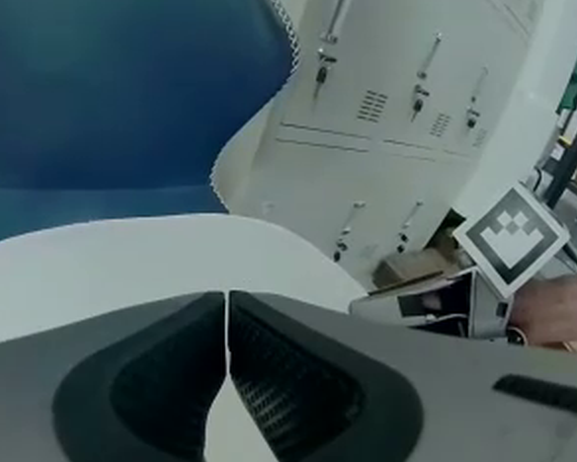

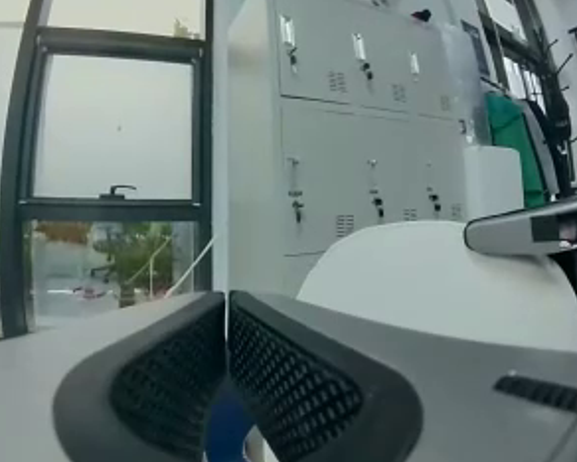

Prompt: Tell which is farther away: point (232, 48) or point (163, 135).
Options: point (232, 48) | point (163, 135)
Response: point (163, 135)

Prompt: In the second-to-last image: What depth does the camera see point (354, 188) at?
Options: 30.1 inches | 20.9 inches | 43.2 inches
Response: 30.1 inches

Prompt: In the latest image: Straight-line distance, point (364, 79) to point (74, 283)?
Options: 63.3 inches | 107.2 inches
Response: 63.3 inches

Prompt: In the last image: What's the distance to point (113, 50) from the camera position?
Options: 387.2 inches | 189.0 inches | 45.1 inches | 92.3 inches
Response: 45.1 inches

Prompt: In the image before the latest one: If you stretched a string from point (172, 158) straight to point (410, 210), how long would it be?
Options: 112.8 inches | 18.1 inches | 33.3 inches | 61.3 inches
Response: 33.3 inches

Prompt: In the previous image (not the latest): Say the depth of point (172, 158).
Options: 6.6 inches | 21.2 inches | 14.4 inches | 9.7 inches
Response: 14.4 inches

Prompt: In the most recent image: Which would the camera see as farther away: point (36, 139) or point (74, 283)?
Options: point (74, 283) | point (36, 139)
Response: point (74, 283)

